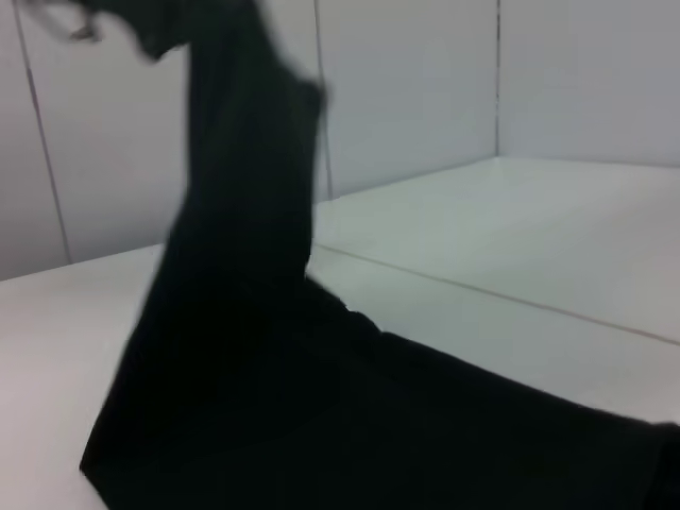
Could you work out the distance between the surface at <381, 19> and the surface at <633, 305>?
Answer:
approx. 66.6 cm
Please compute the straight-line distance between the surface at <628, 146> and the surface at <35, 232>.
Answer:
approx. 89.2 cm
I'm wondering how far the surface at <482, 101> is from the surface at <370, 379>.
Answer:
approx. 87.7 cm
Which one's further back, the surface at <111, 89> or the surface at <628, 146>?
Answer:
the surface at <628, 146>
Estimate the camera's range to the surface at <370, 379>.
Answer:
approx. 41.8 cm
